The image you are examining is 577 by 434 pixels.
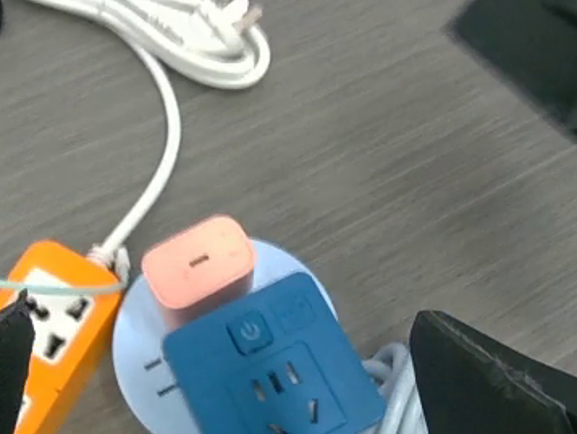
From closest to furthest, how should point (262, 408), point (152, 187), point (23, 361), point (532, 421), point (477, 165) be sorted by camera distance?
point (532, 421)
point (23, 361)
point (262, 408)
point (152, 187)
point (477, 165)

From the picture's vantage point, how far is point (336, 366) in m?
0.215

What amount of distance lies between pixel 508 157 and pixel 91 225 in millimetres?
232

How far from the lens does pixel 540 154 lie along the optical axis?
371mm

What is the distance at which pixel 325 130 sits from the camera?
362 millimetres

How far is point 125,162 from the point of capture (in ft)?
1.112

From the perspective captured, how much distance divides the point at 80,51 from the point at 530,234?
27.3 centimetres

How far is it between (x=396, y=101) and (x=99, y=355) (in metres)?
0.218

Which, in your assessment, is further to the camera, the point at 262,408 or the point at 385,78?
the point at 385,78

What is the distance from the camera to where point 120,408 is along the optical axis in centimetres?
28.4

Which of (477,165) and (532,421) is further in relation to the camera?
(477,165)

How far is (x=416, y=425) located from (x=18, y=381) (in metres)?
0.167

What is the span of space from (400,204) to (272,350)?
15.6 cm

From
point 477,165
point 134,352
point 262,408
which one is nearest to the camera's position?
point 262,408

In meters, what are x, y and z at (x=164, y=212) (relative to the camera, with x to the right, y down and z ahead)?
(-0.065, -0.002, 0.329)

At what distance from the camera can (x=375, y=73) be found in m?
0.383

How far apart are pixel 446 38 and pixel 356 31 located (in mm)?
56

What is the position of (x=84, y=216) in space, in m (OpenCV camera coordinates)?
(-0.106, 0.000, 0.323)

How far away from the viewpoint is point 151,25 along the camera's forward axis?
0.353 metres

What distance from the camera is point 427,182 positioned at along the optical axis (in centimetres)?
35.5

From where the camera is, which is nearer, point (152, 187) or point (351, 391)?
point (351, 391)

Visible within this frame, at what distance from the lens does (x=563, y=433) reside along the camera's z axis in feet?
0.288

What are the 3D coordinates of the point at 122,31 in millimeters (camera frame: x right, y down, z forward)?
(-96, -106, 362)
